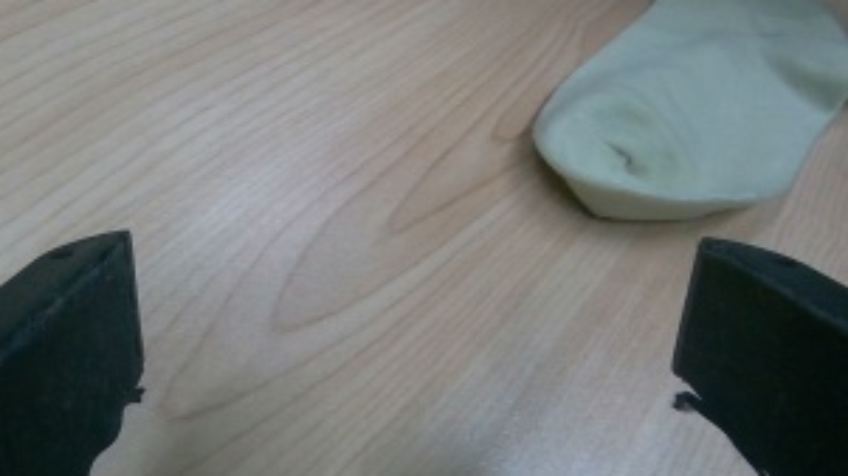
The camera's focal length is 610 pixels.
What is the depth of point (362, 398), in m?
0.124
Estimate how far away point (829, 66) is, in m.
0.222
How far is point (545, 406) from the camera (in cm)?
13.2
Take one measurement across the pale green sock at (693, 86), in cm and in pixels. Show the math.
Real span ≈ 8.0 cm
Endpoints: (633, 26), (790, 183)
Apparent span = sqrt((790 - 633)^2 + (183 - 26)^2) = 222 px
